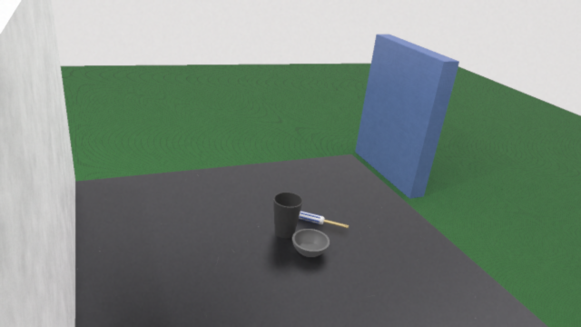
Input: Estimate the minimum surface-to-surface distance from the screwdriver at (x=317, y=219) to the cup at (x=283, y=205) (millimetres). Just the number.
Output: 42
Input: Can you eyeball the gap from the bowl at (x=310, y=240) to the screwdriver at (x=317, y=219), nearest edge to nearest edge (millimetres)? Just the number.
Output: 69
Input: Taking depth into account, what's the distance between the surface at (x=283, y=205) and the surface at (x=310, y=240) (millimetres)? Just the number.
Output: 109
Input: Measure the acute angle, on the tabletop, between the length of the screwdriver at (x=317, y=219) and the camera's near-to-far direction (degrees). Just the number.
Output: 76
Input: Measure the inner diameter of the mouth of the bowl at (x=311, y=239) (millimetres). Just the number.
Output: 79
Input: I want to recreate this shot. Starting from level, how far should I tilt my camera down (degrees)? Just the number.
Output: 27
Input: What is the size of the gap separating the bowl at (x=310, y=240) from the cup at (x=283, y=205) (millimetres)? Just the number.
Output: 16
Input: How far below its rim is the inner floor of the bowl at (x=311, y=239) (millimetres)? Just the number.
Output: 27
